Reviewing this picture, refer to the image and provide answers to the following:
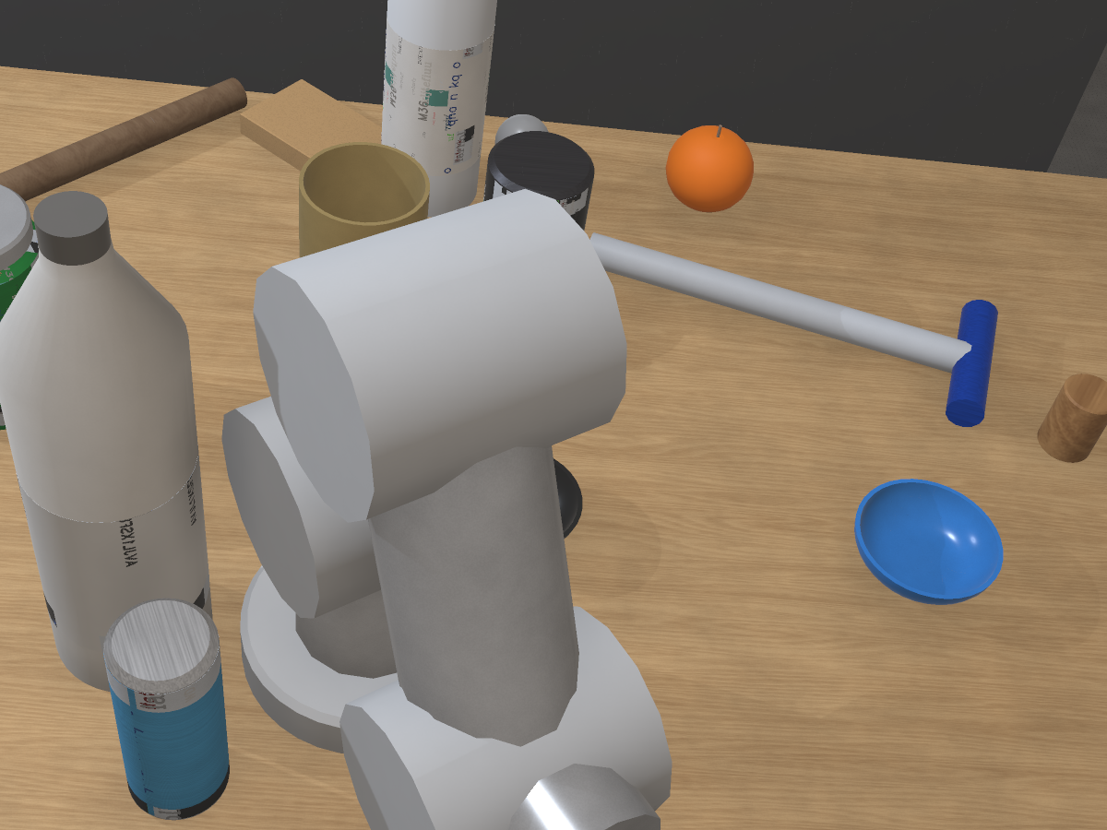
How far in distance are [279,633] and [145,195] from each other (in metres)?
0.430

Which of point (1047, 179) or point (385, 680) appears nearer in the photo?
point (385, 680)

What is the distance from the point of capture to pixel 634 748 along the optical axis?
0.674 metres

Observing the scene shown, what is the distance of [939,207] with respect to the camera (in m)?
1.208

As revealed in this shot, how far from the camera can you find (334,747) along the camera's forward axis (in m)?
0.804

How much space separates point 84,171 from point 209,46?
0.359 m

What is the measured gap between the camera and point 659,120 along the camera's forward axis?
4.823 ft

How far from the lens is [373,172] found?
1.047m

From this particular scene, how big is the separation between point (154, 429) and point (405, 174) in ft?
1.335

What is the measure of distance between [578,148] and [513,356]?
0.474m

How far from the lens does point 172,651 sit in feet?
2.258

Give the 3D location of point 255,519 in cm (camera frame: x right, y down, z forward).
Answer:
(-15.0, 5.3, 73.9)

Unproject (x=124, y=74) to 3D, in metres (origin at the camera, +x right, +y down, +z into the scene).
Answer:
(-0.418, -0.332, 1.431)

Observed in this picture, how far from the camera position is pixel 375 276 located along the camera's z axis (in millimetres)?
571

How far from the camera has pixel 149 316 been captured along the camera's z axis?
2.162ft

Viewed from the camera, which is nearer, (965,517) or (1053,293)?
(965,517)

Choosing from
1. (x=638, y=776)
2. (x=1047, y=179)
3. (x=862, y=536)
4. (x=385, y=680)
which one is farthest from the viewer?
(x=1047, y=179)

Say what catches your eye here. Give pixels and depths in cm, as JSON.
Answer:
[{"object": "cylinder", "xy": [1075, 419], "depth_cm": 100.1}, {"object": "bottle", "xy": [101, 433], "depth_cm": 66.1}]
